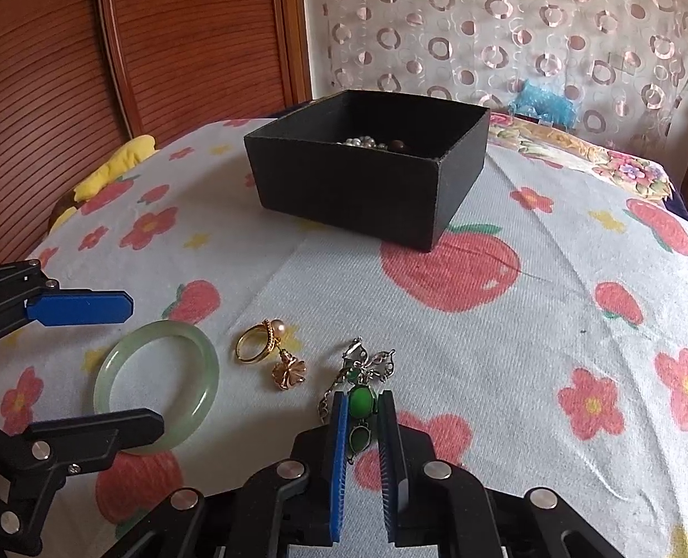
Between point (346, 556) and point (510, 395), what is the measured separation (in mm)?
89

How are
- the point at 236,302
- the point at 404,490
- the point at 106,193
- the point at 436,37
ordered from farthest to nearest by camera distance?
the point at 436,37 > the point at 106,193 > the point at 236,302 > the point at 404,490

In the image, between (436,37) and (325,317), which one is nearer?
(325,317)

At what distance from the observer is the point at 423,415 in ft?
0.396

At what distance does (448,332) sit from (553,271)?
8.2 centimetres

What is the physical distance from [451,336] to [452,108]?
18.5 cm

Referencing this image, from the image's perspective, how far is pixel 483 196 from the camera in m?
0.231

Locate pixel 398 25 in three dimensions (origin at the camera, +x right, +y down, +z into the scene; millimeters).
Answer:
(290, -1547, 1632)

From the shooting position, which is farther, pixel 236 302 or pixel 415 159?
pixel 236 302

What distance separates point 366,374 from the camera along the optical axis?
5.27 inches

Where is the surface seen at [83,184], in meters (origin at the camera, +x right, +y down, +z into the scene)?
(-0.505, -0.200, 0.507)

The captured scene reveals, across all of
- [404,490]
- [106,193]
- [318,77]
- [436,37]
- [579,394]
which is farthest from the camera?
[318,77]

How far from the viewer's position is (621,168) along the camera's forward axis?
0.884 metres

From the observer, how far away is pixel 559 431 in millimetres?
106

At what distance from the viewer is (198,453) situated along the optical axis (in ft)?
0.379

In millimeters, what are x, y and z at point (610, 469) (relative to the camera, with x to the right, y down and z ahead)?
(106, 72, 89)

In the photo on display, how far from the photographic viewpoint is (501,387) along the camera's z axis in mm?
125

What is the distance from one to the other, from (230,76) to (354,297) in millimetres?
1158

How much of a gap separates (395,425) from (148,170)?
40.4cm

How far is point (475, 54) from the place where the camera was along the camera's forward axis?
1.555m

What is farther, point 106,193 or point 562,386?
point 106,193

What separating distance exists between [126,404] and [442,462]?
14.4 cm

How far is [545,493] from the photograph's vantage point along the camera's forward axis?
5.8 centimetres
